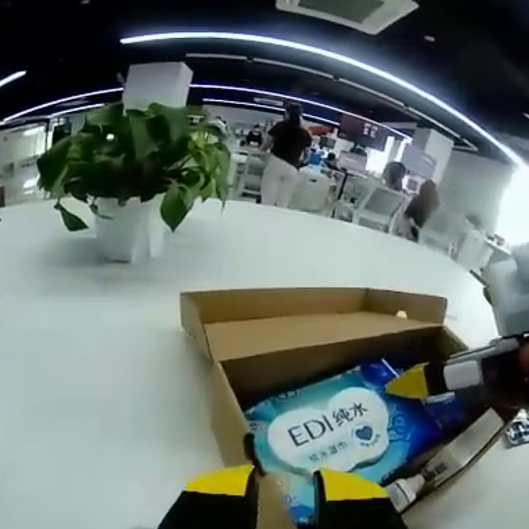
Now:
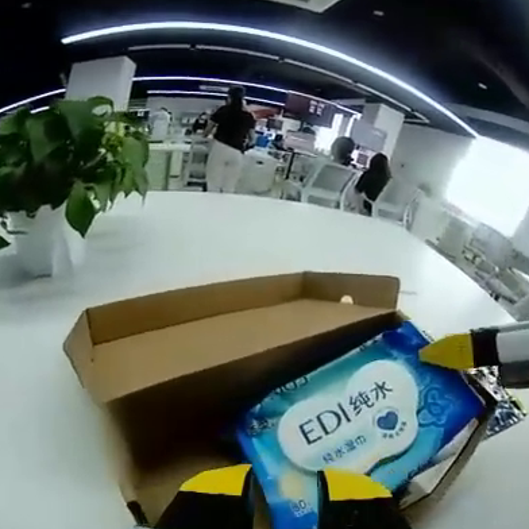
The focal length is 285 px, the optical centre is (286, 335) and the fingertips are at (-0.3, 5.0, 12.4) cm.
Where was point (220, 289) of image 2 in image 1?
[299, 293]
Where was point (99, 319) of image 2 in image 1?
[205, 302]
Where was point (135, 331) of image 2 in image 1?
[230, 318]
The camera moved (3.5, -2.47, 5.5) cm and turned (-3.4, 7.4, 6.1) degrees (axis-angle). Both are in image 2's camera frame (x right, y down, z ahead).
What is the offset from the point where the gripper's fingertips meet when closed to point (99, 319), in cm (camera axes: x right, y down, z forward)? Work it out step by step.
Match in image 1: (205, 302)
Lens distortion: too large to triangulate
Depth ~ 24.4 cm
Right of the camera ~ -19.1 cm
Down from the camera ~ -1.7 cm
From the fingertips = (right, down, depth) - fingertips = (-19.1, -1.7, 24.4) - (-0.3, 5.0, 12.4) = (-18.8, -6.7, 12.0) cm
If I closed now, would that point be between the fingertips? no
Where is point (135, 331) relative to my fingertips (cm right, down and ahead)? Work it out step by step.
Match in image 1: (230, 318)
Lens distortion: too large to triangulate
Depth ~ 27.3 cm
Right of the camera ~ -16.1 cm
Down from the camera ~ -0.5 cm
From the fingertips = (right, down, depth) - fingertips = (-16.1, -0.5, 27.3) - (-0.3, 5.0, 12.4) = (-15.8, -5.5, 14.9) cm
If I closed now, would that point be between the fingertips? no
